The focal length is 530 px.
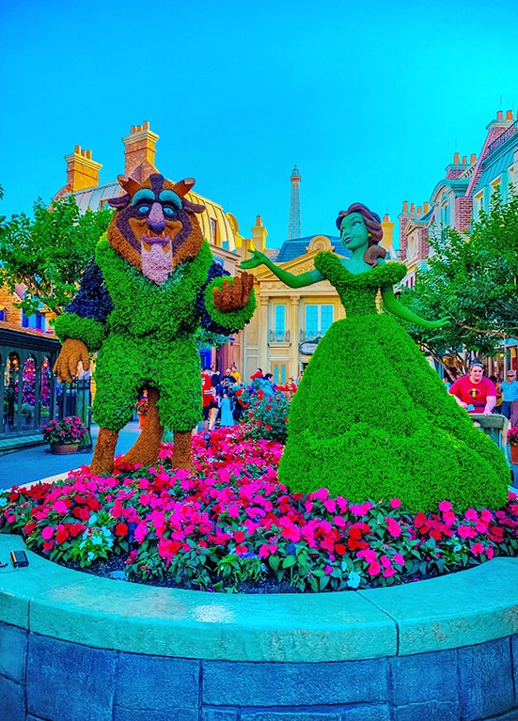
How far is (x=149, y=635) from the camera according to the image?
6.46 feet

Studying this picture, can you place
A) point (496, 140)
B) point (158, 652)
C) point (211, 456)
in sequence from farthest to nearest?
1. point (496, 140)
2. point (211, 456)
3. point (158, 652)

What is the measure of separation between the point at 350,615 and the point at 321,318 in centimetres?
2696

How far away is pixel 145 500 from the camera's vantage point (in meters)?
3.34

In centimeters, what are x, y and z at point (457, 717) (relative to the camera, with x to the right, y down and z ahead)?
(75, 135, 199)

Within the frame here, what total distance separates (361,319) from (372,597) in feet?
6.14

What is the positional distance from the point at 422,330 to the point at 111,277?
14.3m

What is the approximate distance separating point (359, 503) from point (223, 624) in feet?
4.34

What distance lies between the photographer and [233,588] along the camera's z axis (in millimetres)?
2412

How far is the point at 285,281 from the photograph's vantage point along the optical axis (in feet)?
13.5

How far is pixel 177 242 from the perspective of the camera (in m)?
4.19

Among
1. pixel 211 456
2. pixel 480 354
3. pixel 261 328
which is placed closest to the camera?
pixel 211 456

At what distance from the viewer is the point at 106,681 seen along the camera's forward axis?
78.7 inches

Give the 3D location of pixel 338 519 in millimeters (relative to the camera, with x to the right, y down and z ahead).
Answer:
(428, 851, 2834)

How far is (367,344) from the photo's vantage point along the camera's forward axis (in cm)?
345

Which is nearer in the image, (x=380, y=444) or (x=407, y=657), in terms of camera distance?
(x=407, y=657)

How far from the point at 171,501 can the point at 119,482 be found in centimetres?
95

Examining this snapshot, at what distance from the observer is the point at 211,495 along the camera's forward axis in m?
3.59

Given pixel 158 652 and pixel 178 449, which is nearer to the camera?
pixel 158 652

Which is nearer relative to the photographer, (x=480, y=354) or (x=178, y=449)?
(x=178, y=449)

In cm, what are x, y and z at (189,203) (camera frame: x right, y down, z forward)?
(-57, -128, 434)

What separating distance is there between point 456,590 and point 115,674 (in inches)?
56.6

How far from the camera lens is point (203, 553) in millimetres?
2624
